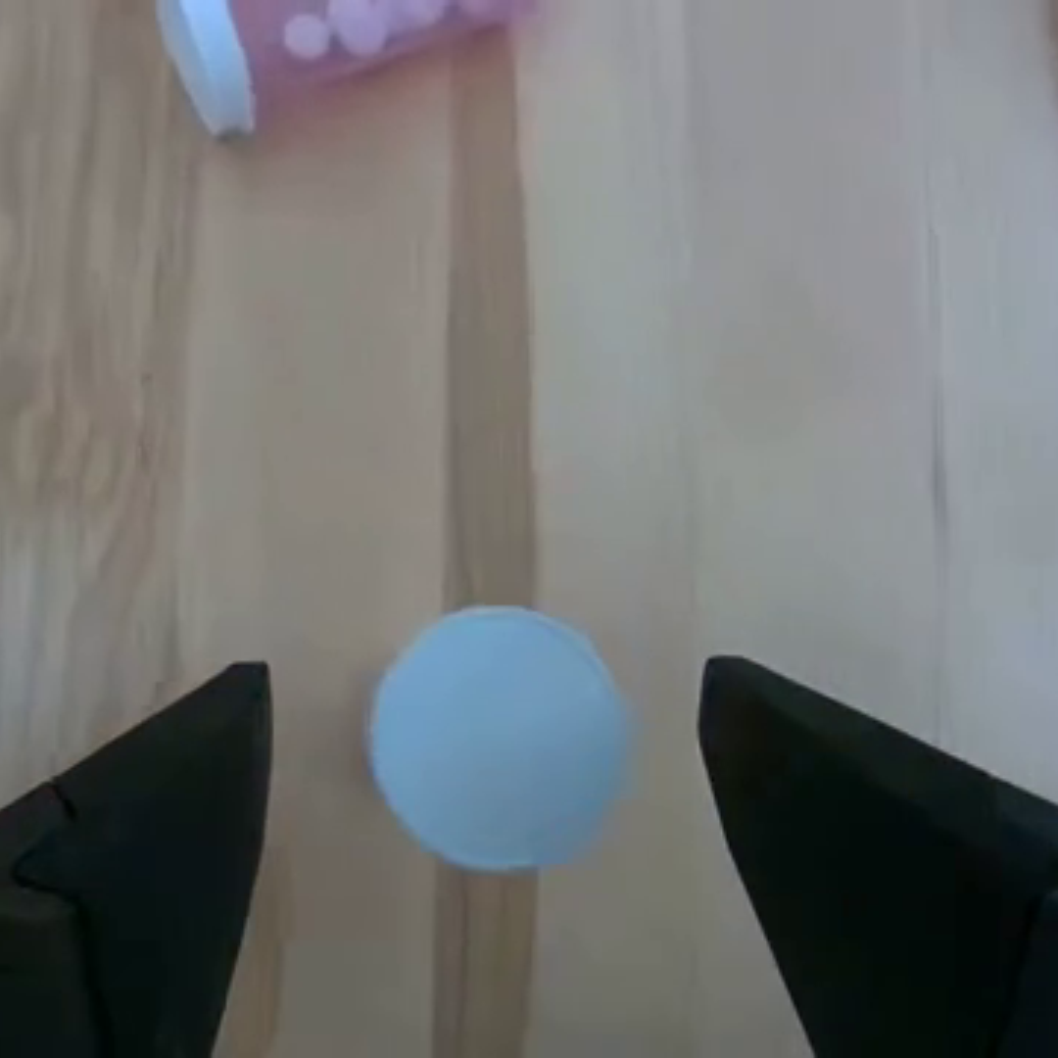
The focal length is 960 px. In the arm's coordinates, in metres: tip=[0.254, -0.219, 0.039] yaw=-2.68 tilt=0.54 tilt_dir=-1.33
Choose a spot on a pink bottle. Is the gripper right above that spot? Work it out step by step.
Pink bottle: pixel (257, 48)
Where the gripper would land: (488, 704)
Error right in the picture ≈ -0.030 m
Error up in the picture ≈ 0.111 m
Picture right, in the arm's axes = (cos(yaw), sin(yaw)) = (cos(-2.68), sin(-2.68)) = (-0.895, -0.445)
Picture up, in the arm's axes = (-sin(yaw), cos(yaw)) = (0.445, -0.895)
Move = error right × picture right + error up × picture up = -0.030 × (-0.895, -0.445) + 0.111 × (0.445, -0.895) = (0.076, -0.086) m
Goal = tip + move = (0.254, -0.219) + (0.076, -0.086) = (0.330, -0.305) m
Distance to move = √(0.076² + (-0.086)²) = 0.115 m
Lined up (within 0.02 m)? 0.115 ≥ 0.02, so no
